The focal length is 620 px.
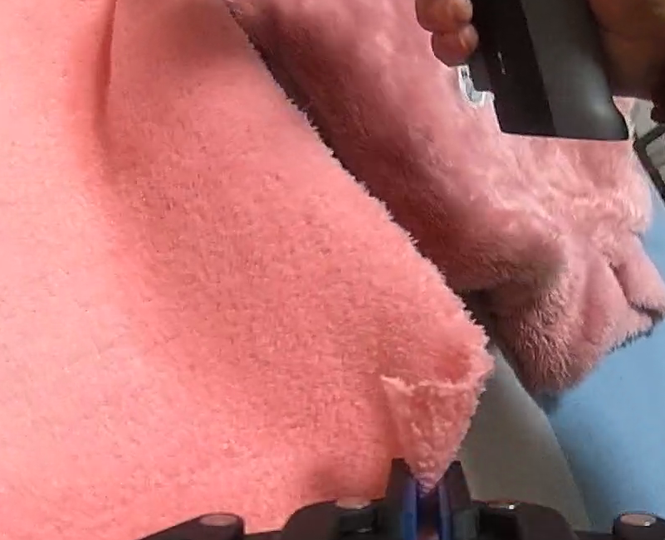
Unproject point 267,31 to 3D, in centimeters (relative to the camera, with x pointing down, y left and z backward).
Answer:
(-13.7, 4.0, -33.8)

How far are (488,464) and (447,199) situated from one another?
0.14m

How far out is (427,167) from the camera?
30.9 cm

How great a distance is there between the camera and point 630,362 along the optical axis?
1.395 feet

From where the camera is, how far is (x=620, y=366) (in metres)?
0.41

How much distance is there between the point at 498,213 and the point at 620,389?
0.611 feet

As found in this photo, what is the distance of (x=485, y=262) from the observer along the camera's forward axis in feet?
1.02

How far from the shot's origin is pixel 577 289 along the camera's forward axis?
13.66 inches

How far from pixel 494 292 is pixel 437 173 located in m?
0.07

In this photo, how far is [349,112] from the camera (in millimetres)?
319

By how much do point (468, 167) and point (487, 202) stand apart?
1.02 inches

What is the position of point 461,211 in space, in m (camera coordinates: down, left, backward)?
(-0.029, -0.063, -0.304)

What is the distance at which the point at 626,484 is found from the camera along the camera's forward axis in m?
0.35

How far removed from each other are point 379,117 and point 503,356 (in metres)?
0.15

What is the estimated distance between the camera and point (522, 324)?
332 millimetres

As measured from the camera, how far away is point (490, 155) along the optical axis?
0.35 meters

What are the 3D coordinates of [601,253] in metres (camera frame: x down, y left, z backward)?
(-0.014, -0.182, -0.394)

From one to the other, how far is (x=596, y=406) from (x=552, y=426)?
0.171ft
